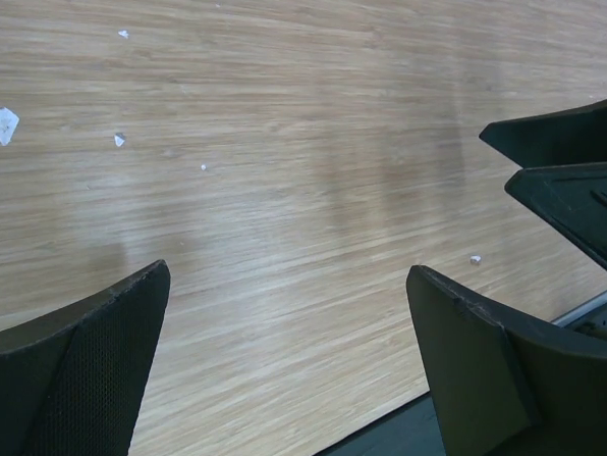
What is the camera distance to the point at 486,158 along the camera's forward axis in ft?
1.188

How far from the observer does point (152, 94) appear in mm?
207

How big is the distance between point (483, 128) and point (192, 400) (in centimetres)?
32.1

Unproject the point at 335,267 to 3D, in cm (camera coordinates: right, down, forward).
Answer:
(2.2, 2.7, 27.3)

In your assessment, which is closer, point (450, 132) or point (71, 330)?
point (71, 330)

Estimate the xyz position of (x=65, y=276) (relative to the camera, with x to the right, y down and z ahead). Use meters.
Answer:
(-0.113, 0.023, 0.188)

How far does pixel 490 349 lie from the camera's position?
0.089 metres

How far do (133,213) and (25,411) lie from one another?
14.5cm

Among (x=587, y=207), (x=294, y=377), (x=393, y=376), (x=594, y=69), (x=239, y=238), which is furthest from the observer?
(x=594, y=69)

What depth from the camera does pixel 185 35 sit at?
0.216 metres

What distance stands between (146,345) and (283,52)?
195 millimetres

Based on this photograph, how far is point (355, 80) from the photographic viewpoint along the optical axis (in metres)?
0.280

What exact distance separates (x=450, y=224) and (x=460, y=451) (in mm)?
252

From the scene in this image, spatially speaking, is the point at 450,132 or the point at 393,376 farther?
the point at 450,132

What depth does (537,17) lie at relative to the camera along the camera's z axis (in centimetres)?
40.6

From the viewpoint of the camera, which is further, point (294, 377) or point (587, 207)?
point (294, 377)

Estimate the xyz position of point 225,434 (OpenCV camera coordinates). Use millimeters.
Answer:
(-45, 120, 232)

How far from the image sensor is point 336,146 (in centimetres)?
27.2

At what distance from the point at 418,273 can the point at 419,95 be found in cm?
21.8

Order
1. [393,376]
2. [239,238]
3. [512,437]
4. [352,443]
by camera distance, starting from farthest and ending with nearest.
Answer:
[393,376]
[352,443]
[239,238]
[512,437]

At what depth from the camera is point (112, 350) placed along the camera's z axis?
0.102m

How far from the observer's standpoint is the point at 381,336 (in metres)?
0.296

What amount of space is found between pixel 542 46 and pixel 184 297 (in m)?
0.432
